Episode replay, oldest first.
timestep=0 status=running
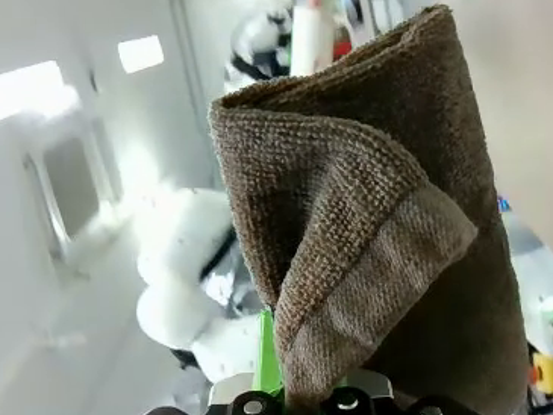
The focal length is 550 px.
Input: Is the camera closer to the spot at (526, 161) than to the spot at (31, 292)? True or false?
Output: true
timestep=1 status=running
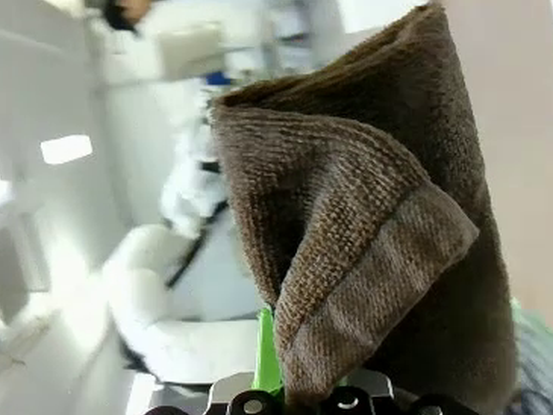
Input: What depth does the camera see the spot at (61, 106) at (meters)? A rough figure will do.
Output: ~4.6 meters
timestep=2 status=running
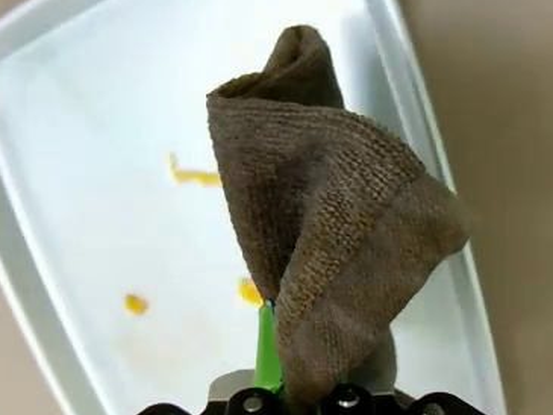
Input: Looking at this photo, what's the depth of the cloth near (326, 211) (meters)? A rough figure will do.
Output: ~0.1 meters
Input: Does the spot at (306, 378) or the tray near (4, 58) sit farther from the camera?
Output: the tray near (4, 58)
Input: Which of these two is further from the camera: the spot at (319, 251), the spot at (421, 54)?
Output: the spot at (421, 54)
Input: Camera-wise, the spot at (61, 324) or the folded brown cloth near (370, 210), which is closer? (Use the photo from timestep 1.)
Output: the folded brown cloth near (370, 210)
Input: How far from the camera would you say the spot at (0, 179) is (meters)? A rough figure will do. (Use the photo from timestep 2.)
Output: ~0.4 meters
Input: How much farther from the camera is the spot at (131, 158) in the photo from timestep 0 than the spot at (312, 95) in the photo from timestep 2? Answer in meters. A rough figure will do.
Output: 3.9 meters
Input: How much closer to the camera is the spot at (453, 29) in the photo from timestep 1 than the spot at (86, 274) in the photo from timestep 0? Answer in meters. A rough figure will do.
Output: 2.5 meters
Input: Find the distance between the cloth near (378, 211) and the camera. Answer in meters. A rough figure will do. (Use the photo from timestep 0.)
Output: ~0.1 meters
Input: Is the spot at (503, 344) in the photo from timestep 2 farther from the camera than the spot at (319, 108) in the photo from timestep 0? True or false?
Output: true
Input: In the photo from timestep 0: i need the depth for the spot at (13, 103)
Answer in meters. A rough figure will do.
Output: ~2.6 meters
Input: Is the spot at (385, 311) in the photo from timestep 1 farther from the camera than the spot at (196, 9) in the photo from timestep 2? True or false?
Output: false
